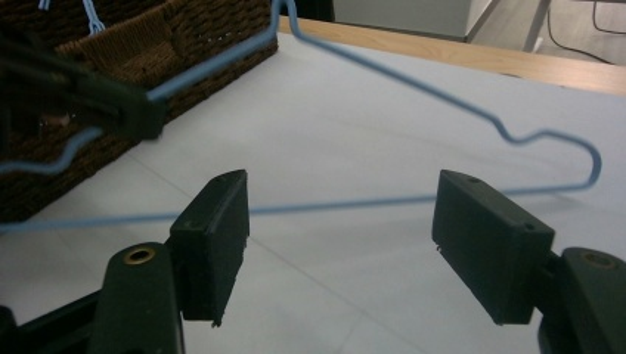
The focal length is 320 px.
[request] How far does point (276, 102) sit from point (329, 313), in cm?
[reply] 24.3cm.
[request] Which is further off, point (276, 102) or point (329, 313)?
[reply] Point (276, 102).
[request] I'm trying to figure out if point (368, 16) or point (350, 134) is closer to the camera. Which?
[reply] Point (350, 134).
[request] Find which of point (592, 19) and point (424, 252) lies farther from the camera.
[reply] Point (592, 19).
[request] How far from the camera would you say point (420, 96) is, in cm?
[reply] 33.6cm.
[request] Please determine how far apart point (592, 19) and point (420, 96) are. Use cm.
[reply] 198.4cm.
